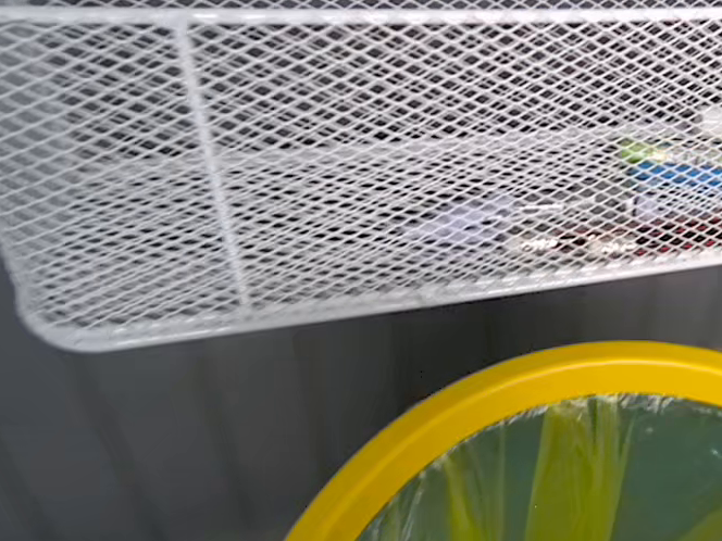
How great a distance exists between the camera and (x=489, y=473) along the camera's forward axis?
0.314 meters

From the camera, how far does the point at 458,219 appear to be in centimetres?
26.7

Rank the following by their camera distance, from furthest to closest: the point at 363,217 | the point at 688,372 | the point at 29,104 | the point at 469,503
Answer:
the point at 469,503
the point at 688,372
the point at 363,217
the point at 29,104

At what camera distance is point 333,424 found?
518 millimetres

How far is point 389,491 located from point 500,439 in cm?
5.3

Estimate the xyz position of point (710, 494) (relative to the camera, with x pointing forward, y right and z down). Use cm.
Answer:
(31.2, 16.0, 9.9)

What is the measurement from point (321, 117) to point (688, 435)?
0.201 m

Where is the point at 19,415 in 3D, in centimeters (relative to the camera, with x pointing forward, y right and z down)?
(47.9, -17.4, 7.3)

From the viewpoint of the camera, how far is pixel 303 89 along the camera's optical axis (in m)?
0.233

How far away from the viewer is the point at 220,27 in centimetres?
20.3

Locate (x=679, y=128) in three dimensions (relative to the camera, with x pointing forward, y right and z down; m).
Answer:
(0.280, 0.131, -0.055)

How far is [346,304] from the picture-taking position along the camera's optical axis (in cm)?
26.6

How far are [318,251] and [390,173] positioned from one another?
3.4cm

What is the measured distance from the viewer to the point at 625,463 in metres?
0.322

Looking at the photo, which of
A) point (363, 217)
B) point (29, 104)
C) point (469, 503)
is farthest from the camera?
point (469, 503)

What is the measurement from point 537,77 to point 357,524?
0.160 m

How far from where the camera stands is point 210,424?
1.647 feet

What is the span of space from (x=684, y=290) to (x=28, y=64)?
402mm

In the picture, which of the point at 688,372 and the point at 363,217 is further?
the point at 688,372

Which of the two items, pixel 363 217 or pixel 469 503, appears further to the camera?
pixel 469 503

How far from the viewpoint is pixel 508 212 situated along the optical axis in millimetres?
272

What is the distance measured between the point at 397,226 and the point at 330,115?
0.043m
